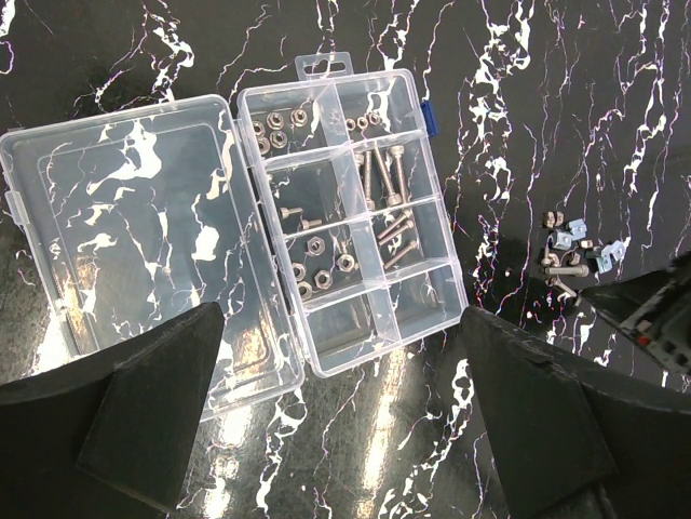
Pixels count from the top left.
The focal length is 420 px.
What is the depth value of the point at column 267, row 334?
12.2 in
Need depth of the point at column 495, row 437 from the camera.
4.7 in
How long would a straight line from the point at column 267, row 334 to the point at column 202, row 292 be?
2.2 in
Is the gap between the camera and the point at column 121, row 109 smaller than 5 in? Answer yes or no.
no
